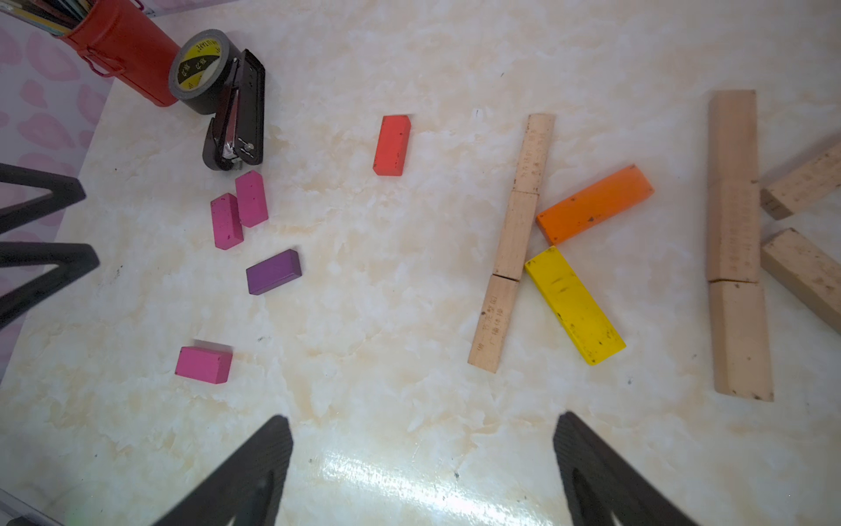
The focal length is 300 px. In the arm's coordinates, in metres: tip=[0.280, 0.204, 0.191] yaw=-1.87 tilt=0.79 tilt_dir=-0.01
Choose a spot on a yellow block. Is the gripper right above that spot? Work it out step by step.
Yellow block: at (591, 331)
Going straight down, the gripper lands at: (473, 384)
Offset right in the image ≈ 0.096 m
Offset up in the image ≈ 0.040 m
Image right, in the arm's axes = (cos(yaw), sin(yaw)) = (cos(-1.87), sin(-1.87)) = (-0.295, -0.956)
Image up, in the arm's axes = (-sin(yaw), cos(yaw)) = (0.956, -0.295)
Move = offset right × image right + offset up × image up = 0.096 × (-0.295, -0.956) + 0.040 × (0.956, -0.295) = (0.010, -0.104) m
New position = tip + move = (0.280, 0.204) + (0.010, -0.104) = (0.290, 0.100) m
Distance to move = √(0.010² + (-0.104)²) = 0.104 m
Lined up (within 0.02 m)? 0.104 ≥ 0.02, so no
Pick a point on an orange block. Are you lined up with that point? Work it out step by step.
Orange block: at (623, 189)
Going straight down, the gripper lands at: (473, 384)
Offset right in the image ≈ 0.135 m
Offset up in the image ≈ 0.149 m
Image right, in the arm's axes = (cos(yaw), sin(yaw)) = (cos(-1.87), sin(-1.87)) = (-0.295, -0.956)
Image up, in the arm's axes = (-sin(yaw), cos(yaw)) = (0.956, -0.295)
Move = offset right × image right + offset up × image up = 0.135 × (-0.295, -0.956) + 0.149 × (0.956, -0.295) = (0.103, -0.173) m
New position = tip + move = (0.280, 0.204) + (0.103, -0.173) = (0.383, 0.031) m
Distance to move = √(0.103² + (-0.173)²) = 0.201 m
Lined up (within 0.02 m)? 0.201 ≥ 0.02, so no
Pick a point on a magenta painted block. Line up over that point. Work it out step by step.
Magenta painted block: at (203, 364)
Going straight down, the gripper lands at: (473, 384)
Offset right in the image ≈ -0.290 m
Offset up in the image ≈ 0.011 m
Image right, in the arm's axes = (cos(yaw), sin(yaw)) = (cos(-1.87), sin(-1.87)) = (-0.295, -0.956)
Image up, in the arm's axes = (-sin(yaw), cos(yaw)) = (0.956, -0.295)
Move = offset right × image right + offset up × image up = -0.290 × (-0.295, -0.956) + 0.011 × (0.956, -0.295) = (0.096, 0.274) m
New position = tip + move = (0.280, 0.204) + (0.096, 0.274) = (0.376, 0.478) m
Distance to move = √(0.096² + 0.274²) = 0.290 m
Already lined up (within 0.02 m)? 0.290 ≥ 0.02, so no
